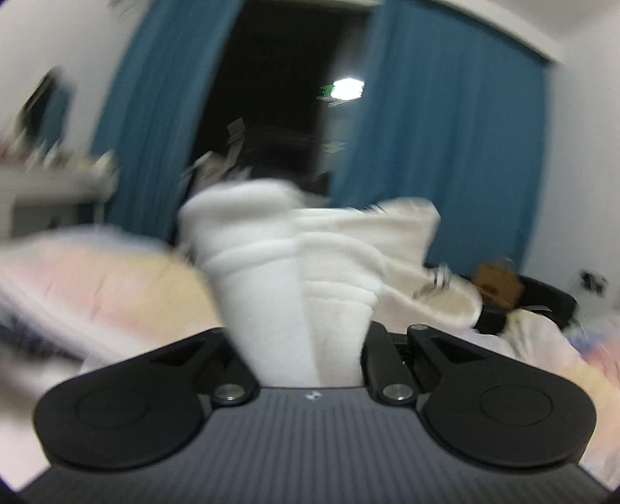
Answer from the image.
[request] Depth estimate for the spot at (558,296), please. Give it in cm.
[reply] 111.2 centimeters
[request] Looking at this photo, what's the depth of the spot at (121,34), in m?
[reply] 1.340 meters
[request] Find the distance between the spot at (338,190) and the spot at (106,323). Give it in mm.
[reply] 1334 millimeters
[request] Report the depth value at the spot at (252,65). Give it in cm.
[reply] 170.4 centimeters
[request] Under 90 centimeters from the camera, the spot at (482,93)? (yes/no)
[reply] No
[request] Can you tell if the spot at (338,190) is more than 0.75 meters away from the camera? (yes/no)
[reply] Yes
